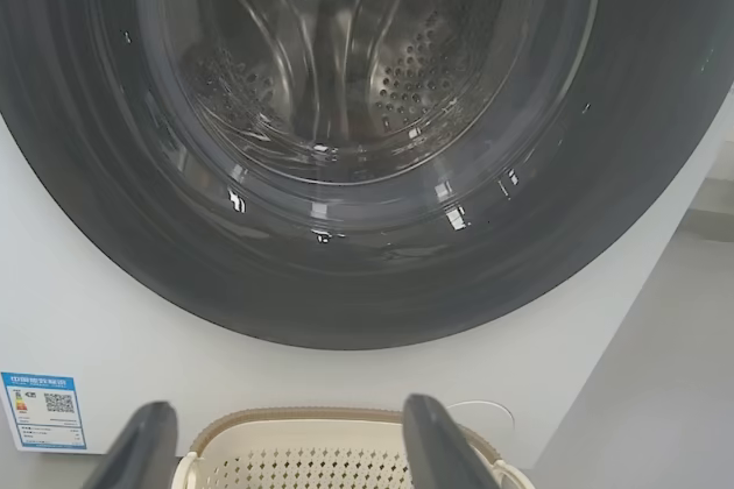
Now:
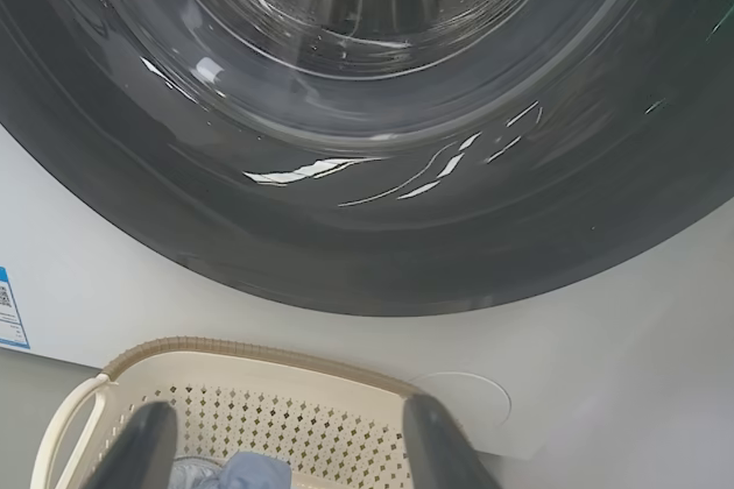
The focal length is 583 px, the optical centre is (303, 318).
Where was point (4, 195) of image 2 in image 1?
[80, 311]
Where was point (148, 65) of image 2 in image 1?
[217, 193]
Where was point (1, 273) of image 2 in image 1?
[69, 382]
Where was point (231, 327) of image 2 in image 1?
[278, 395]
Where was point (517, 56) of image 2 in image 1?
[493, 154]
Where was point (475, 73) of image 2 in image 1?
[463, 169]
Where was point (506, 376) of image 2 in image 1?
[508, 396]
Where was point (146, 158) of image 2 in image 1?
[221, 264]
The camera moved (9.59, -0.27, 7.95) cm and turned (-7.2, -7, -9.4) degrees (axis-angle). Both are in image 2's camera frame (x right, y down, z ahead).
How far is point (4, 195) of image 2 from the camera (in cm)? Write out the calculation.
Same point in image 1: (80, 311)
Lens distortion: small
Corrected for the turn = (80, 311) rotated by (7.2, 7, 9.4) degrees = (166, 209)
Disparity in x = 166 - 4 = 162 px
Pixels from centre = 166 - 303 = -137 px
Depth = (focal length × move right - pixels from centre × move ahead) / disparity = (583 × 9.59 - (-137) × 7.95) / 162 = (5590.97 - (-1089.15)) / 162 = 6680.12 / 162 = 41.2 cm
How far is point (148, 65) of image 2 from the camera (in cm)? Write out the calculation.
Same point in image 1: (217, 193)
Lens distortion: small
Corrected for the turn = (217, 193) rotated by (7.2, 7, 9.4) degrees = (315, 108)
Disparity in x = 315 - 148 = 167 px
Pixels from centre = 315 - 303 = 12 px
Depth = (focal length × move right - pixels from centre × move ahead) / disparity = (583 × 9.59 - 12 × 7.95) / 167 = (5590.97 - 95.4) / 167 = 5495.57 / 167 = 32.9 cm
